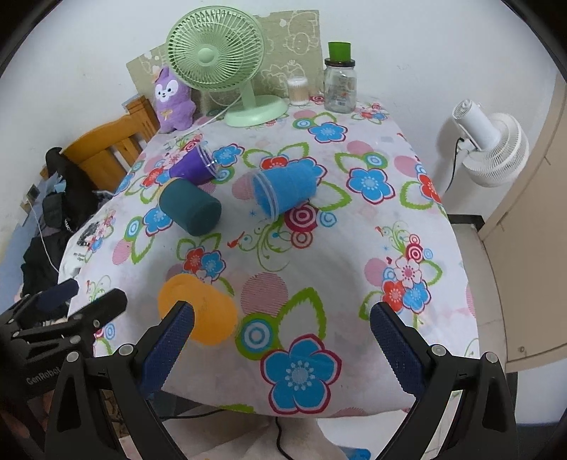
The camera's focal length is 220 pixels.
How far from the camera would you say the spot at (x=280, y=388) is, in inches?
7.8 inches
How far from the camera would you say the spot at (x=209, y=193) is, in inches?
14.5 inches
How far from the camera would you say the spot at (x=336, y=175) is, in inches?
13.7 inches
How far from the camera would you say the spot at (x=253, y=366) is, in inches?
8.5 inches
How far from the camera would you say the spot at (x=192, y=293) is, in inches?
7.3 inches
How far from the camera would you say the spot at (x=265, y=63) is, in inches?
18.4 inches
